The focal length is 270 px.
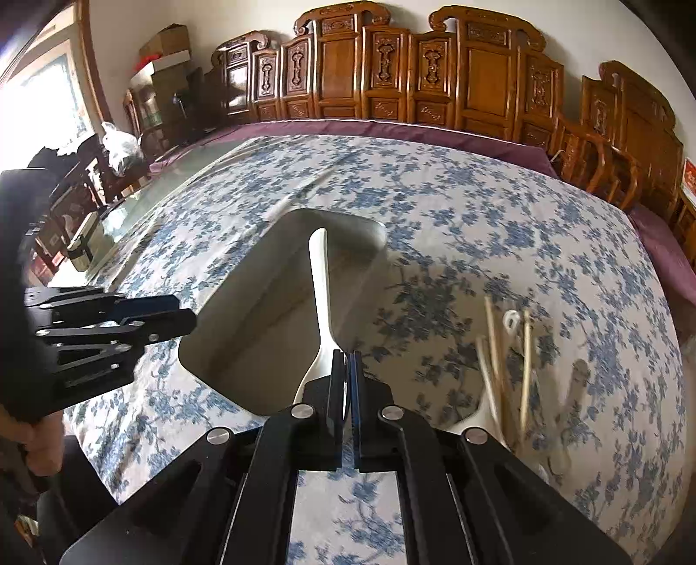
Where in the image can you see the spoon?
(321, 300)

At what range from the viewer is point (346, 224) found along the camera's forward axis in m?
0.280

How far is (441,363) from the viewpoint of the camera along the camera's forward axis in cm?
21.7

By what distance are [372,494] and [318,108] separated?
1489 mm

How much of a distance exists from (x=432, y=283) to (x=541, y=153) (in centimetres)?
100.7

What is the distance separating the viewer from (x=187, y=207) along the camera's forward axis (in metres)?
0.449

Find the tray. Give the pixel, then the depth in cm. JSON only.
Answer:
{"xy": [244, 278], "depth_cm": 25.1}

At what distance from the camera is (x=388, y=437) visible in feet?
0.238

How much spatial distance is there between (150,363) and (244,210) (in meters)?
0.279

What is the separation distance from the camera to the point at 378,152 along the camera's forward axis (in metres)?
0.505

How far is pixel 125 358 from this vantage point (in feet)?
0.294

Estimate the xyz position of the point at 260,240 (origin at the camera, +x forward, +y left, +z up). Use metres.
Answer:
(0.260, 0.087, 0.054)

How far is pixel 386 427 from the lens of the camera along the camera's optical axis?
0.246 feet

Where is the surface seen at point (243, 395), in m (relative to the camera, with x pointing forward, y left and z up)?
(0.213, 0.091, -0.090)

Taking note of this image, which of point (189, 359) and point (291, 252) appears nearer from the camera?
point (189, 359)

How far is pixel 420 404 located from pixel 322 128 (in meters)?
1.145

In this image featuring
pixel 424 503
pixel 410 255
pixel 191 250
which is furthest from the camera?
pixel 191 250

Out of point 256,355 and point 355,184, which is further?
point 355,184

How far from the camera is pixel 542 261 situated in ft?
0.917
